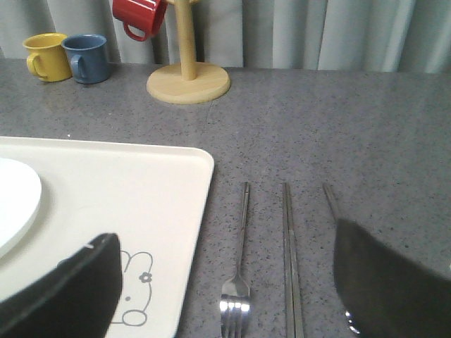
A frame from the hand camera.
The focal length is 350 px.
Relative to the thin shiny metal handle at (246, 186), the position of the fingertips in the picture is lower.
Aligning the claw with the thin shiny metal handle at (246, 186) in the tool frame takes 23mm right and 101mm down.
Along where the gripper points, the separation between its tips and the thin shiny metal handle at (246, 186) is 274mm.
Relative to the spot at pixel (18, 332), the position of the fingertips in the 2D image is higher.
